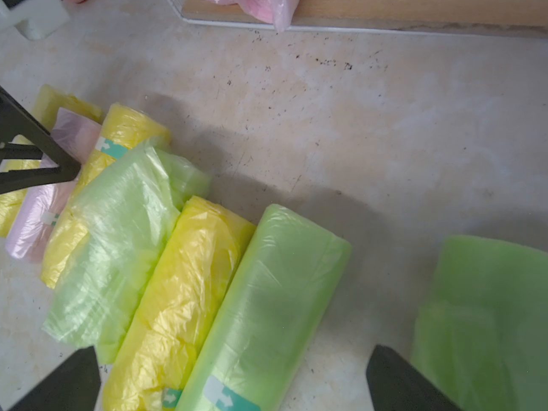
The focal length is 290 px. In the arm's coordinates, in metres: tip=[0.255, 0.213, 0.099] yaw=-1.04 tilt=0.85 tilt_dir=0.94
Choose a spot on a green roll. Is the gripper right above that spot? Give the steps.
Green roll: pixel (265, 308)
Going straight down, the gripper lands at: (278, 334)
Gap right in the picture ≈ -0.006 m
Gap up in the picture ≈ 0.012 m
Picture right, in the arm's axes = (cos(yaw), sin(yaw)) = (cos(-1.04), sin(-1.04)) = (0.506, -0.862)
Picture up, in the arm's axes = (-sin(yaw), cos(yaw)) = (0.862, 0.506)
Move = gap right × picture right + gap up × picture up = -0.006 × (0.506, -0.862) + 0.012 × (0.862, 0.506) = (0.007, 0.011) m
Target = tip + move = (0.255, 0.213) + (0.007, 0.011) = (0.262, 0.224) m
Distance to move = √(0.007² + 0.011²) = 0.013 m
Lined up (within 0.02 m)? 0.013 < 0.02, so yes
